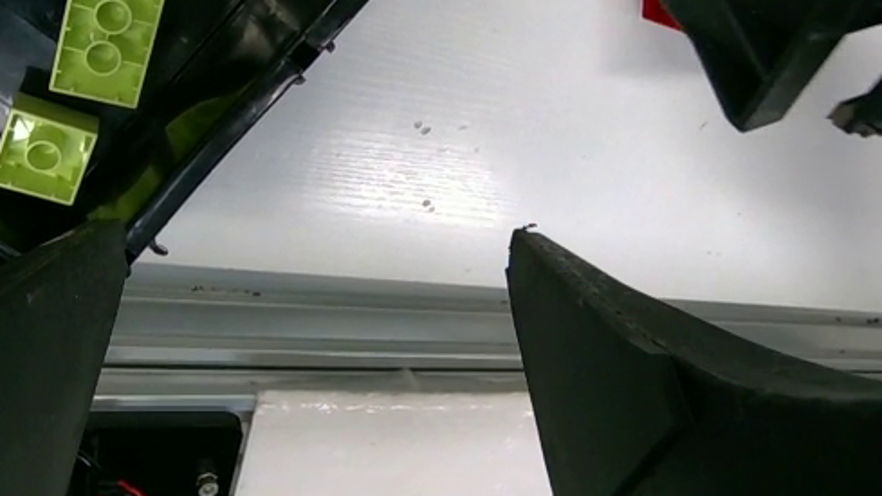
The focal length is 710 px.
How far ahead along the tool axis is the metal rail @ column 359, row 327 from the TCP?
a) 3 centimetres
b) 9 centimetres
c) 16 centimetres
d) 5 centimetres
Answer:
b
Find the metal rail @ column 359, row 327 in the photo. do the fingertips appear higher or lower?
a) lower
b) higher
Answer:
b
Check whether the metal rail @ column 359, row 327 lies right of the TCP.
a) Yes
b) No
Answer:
a
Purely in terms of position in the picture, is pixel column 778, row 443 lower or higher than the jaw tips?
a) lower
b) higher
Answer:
a
